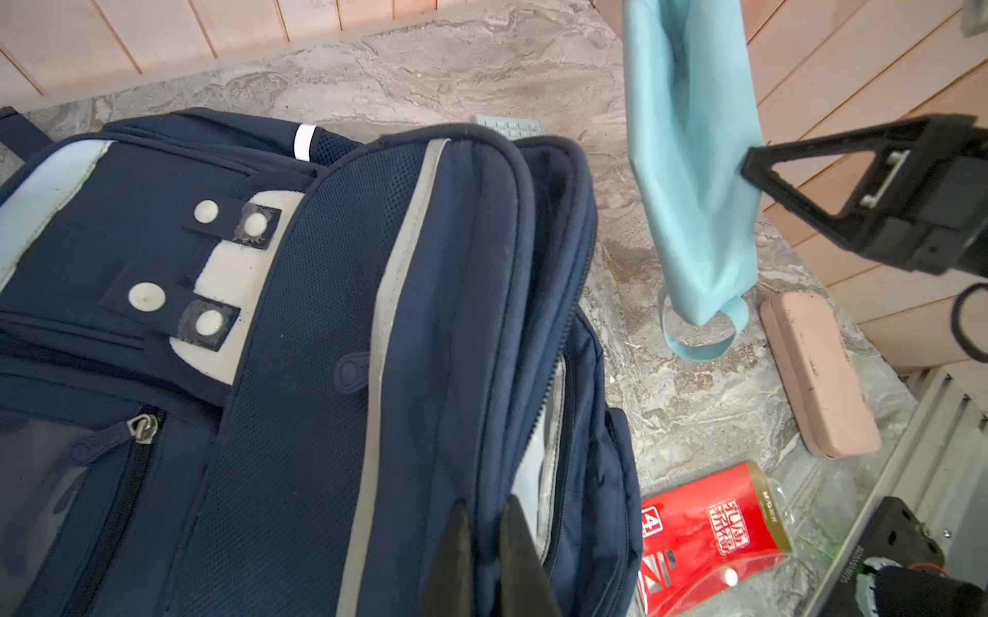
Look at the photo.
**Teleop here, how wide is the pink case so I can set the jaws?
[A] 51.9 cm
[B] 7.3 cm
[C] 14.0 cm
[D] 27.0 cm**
[B]

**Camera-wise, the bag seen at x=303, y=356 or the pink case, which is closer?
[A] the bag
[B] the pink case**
[A]

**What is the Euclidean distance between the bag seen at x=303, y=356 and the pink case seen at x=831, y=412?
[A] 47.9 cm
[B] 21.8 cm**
[A]

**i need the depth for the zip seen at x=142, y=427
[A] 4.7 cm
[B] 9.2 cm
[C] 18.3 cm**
[C]

